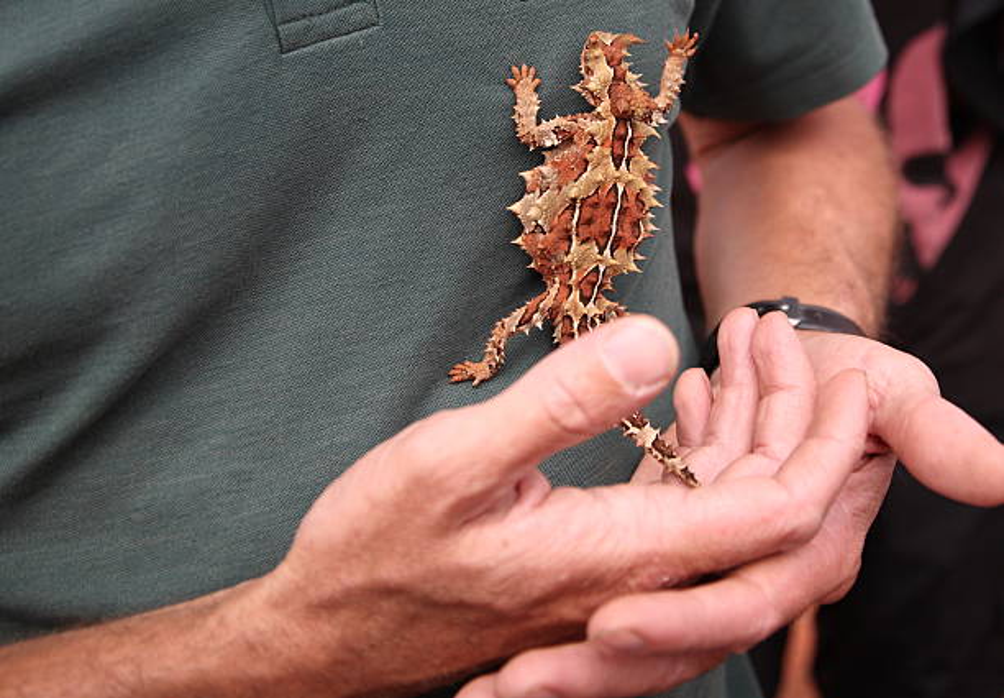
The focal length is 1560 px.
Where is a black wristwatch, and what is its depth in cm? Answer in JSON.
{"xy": [796, 321], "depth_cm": 58.1}
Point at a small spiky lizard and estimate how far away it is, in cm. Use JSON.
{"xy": [588, 206], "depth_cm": 55.9}
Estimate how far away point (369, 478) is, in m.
0.42
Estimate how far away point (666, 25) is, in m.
0.54
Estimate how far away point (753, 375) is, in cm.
51.6
